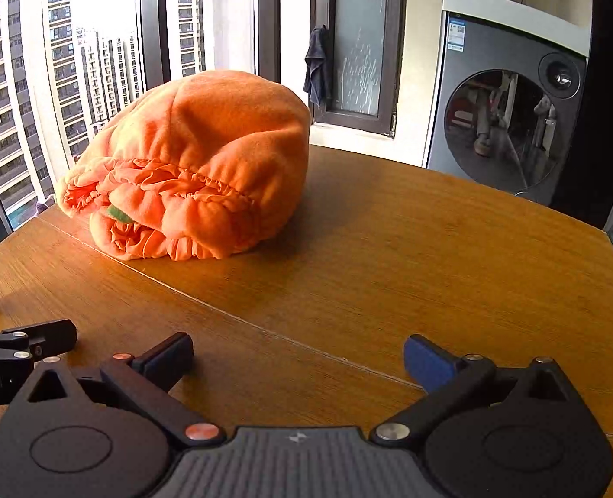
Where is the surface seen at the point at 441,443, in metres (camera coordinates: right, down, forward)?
(0.027, 0.037, 0.051)

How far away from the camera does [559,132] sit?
3.175 feet

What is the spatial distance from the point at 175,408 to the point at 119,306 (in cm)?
13.4

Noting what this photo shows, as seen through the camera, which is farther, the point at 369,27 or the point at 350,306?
the point at 369,27

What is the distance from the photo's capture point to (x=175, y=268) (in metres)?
0.20

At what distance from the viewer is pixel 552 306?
18.2 cm

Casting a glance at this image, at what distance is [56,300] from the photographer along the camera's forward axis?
0.17 metres

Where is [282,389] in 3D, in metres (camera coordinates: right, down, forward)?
(-0.010, 0.063, 0.137)

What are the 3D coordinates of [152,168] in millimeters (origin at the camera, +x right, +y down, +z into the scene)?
(-90, -48, 172)

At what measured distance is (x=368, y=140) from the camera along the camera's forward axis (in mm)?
1519

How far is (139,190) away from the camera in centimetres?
17.4

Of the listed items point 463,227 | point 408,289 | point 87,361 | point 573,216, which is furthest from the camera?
point 573,216

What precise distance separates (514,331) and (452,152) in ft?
4.27

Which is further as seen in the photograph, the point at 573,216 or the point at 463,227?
the point at 573,216

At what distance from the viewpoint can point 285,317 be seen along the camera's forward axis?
172 mm

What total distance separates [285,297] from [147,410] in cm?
12.6

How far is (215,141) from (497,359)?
21.6cm

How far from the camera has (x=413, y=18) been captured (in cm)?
107.4

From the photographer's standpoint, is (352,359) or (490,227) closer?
(352,359)

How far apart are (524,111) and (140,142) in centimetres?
138.1

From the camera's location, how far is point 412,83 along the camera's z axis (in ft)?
4.11

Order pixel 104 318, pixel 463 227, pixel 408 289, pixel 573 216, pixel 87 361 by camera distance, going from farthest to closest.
pixel 573 216, pixel 463 227, pixel 408 289, pixel 104 318, pixel 87 361

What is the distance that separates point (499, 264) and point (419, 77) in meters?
1.31
